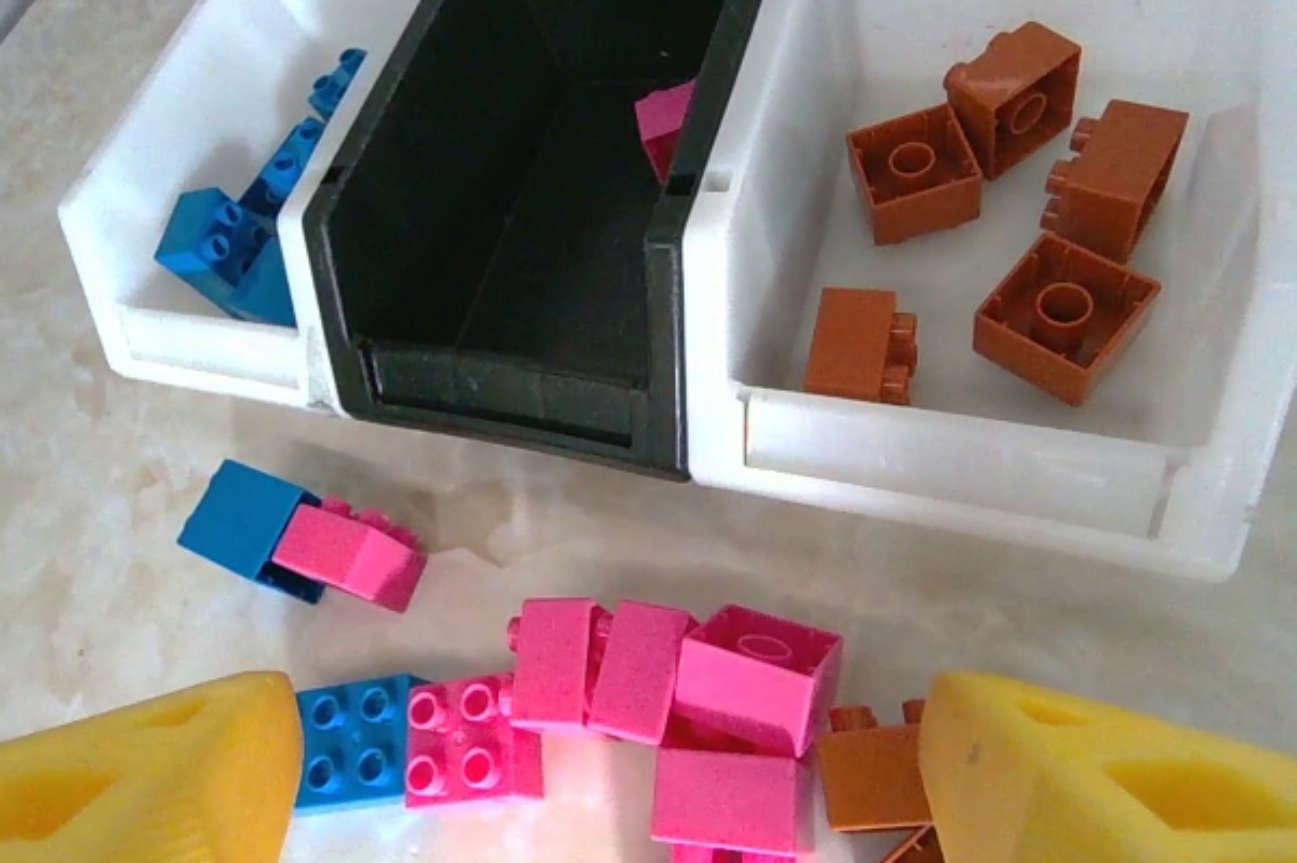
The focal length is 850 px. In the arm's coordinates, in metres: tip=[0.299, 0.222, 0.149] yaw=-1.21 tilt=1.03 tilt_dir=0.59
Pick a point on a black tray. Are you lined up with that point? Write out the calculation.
Black tray: pixel (499, 398)
Going straight down, the gripper lands at: (789, 802)
Gap right in the picture: about -0.071 m
Gap up in the picture: about 0.109 m
Picture right, in the arm's axes = (cos(yaw), sin(yaw)) = (cos(-1.21), sin(-1.21)) = (0.353, -0.936)
Picture up, in the arm's axes = (-sin(yaw), cos(yaw)) = (0.936, 0.353)
Move = gap right * picture right + gap up * picture up = -0.071 * (0.353, -0.936) + 0.109 * (0.936, 0.353) = (0.077, 0.105) m
Target = tip + move = (0.299, 0.222) + (0.077, 0.105) = (0.376, 0.327) m
Length of the move = sqrt(0.077^2 + 0.105^2) = 0.130 m
Lined up (within 0.02 m)? 0.130 >= 0.02, so no
